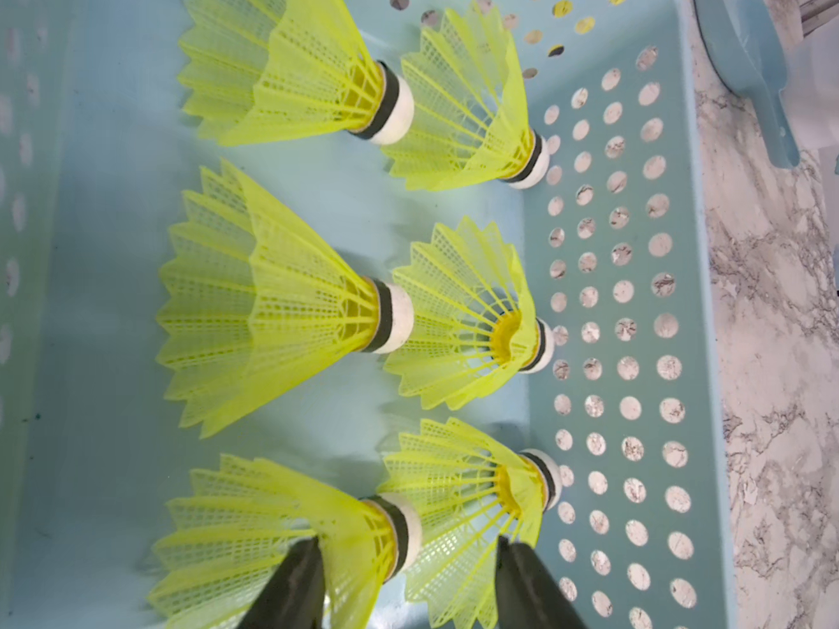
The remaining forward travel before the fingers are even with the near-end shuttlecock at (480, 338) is 0.080 m.
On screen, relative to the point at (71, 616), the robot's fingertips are higher.
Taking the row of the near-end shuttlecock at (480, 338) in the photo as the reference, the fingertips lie below it.
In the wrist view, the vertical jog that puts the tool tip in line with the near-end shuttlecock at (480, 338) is 0.007 m up.
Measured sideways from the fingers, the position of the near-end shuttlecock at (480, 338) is 0.028 m to the right.
